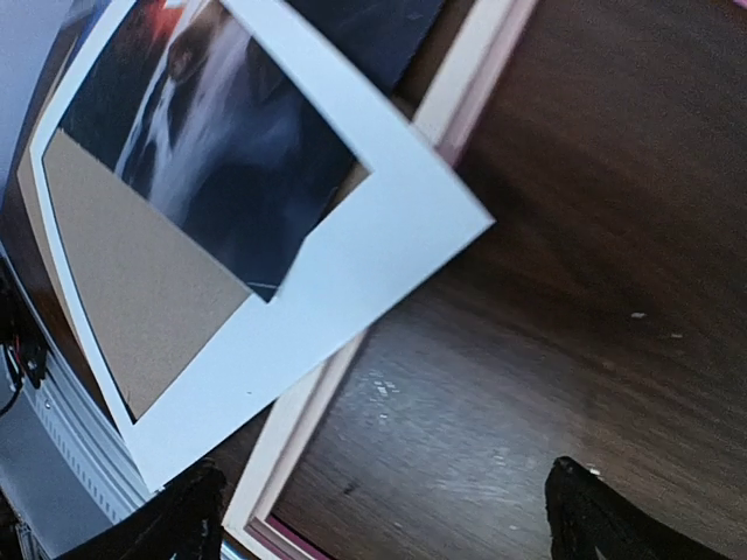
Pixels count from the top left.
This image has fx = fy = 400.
Along the direction of approach, how far does the grainy tan board at (156, 296) lie ahead of the tips?
=> approx. 14.2 centimetres
is the grainy tan board at (156, 296) left of the jaws
=> yes
